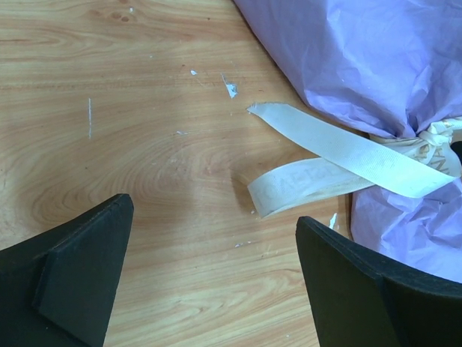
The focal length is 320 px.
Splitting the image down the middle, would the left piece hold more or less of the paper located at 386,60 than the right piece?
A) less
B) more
A
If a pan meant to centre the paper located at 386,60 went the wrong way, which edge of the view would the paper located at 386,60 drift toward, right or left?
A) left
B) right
B
